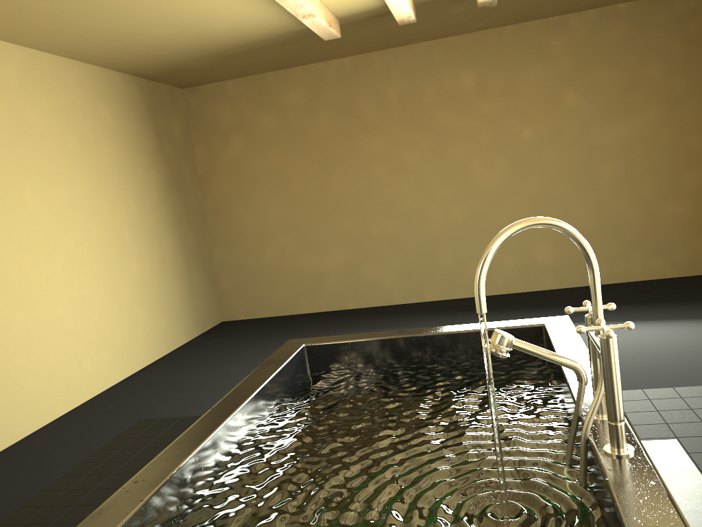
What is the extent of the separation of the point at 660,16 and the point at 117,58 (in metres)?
4.92

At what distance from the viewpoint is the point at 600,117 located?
19.3 feet

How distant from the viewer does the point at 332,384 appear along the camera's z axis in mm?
2163

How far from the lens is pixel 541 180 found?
609cm

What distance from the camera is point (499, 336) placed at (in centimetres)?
127

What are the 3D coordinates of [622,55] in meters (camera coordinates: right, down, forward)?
(2.58, -1.89, 5.78)

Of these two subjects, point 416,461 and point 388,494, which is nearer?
point 388,494

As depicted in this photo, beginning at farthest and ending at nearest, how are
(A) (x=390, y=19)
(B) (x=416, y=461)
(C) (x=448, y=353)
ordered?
(A) (x=390, y=19)
(C) (x=448, y=353)
(B) (x=416, y=461)

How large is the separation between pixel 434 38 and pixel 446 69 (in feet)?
1.06

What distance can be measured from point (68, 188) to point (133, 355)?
5.03ft

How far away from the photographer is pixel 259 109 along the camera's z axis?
661cm

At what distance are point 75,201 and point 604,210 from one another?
482 cm

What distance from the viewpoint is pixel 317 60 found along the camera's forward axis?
627 centimetres

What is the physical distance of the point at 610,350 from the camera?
1.12m

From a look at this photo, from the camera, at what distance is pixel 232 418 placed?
1.66m

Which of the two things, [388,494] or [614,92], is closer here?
[388,494]

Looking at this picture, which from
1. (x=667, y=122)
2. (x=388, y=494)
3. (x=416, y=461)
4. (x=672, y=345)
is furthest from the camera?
(x=667, y=122)

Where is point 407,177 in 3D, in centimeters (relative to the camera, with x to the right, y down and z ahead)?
(59, -80, 637)

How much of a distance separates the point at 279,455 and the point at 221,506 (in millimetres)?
256

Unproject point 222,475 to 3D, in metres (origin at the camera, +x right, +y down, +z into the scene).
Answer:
(-0.33, 0.57, 1.56)

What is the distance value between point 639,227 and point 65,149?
5226 mm

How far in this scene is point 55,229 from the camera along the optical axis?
4517mm

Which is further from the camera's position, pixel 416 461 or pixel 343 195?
pixel 343 195
